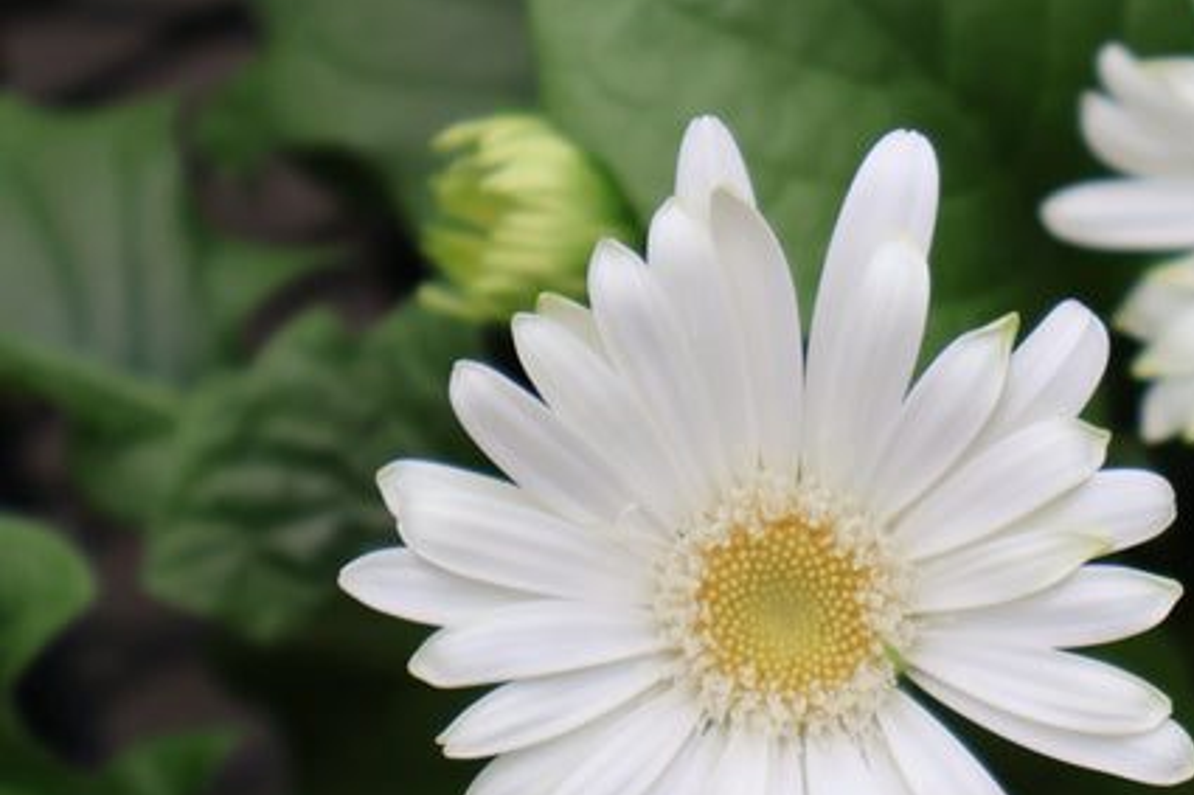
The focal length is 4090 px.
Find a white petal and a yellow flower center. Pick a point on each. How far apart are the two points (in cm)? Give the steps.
White petal: pixel (1085, 745), depth ~ 38.6 cm
Yellow flower center: pixel (785, 610), depth ~ 39.3 cm
Difference across the image ~ 3.1 cm
Depth difference = 39.3 - 38.6 = 0.7 cm
Straight-line distance = sqrt(difference across the image**2 + depth difference**2) = sqrt(3.1**2 + 0.7**2) = 3.2 cm
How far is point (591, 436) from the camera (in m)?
0.387
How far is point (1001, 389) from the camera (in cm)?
38.7
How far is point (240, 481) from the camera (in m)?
0.496
